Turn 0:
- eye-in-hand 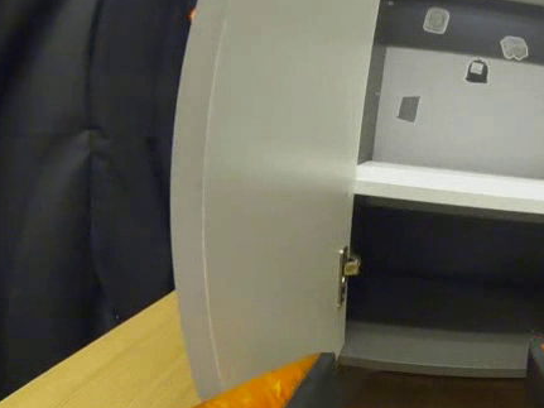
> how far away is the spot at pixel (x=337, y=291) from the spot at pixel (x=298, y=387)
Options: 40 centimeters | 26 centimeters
26 centimeters
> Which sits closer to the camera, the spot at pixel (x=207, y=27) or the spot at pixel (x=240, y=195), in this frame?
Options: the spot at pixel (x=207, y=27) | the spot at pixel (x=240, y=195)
the spot at pixel (x=207, y=27)
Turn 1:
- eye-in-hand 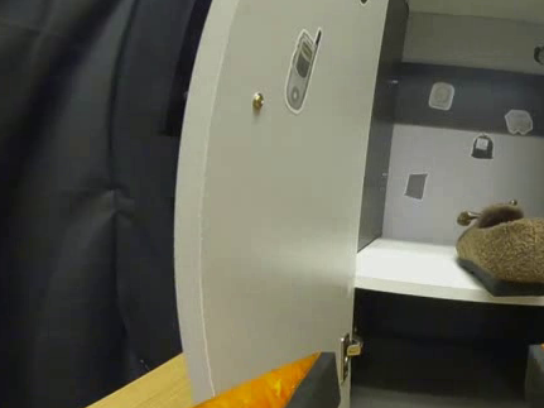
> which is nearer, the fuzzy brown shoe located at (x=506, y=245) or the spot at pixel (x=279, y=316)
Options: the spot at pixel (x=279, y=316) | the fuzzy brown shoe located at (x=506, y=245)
the spot at pixel (x=279, y=316)
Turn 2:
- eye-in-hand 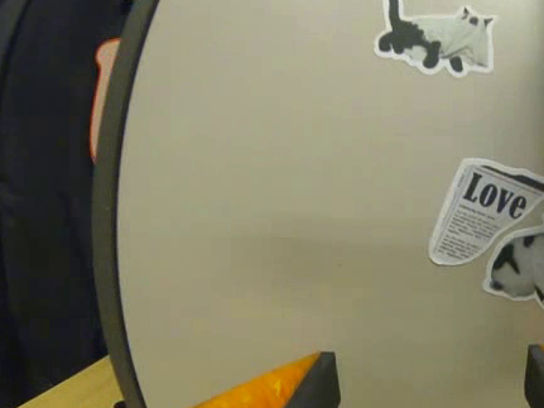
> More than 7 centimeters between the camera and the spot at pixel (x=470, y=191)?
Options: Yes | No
Yes
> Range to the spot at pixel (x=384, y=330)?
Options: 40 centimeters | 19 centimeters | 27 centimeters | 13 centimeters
19 centimeters
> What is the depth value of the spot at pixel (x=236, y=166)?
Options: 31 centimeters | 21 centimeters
21 centimeters
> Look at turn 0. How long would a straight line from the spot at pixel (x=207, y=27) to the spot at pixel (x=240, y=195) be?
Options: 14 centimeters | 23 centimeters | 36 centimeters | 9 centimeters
9 centimeters
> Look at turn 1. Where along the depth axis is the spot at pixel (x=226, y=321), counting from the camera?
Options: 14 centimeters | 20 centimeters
20 centimeters
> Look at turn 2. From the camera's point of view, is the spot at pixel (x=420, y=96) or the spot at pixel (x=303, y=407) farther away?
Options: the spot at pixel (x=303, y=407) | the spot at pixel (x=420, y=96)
the spot at pixel (x=420, y=96)
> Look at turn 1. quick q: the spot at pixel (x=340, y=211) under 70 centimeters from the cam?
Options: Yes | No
Yes
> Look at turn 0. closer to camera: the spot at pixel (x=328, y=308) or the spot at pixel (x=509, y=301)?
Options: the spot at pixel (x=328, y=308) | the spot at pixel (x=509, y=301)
the spot at pixel (x=328, y=308)
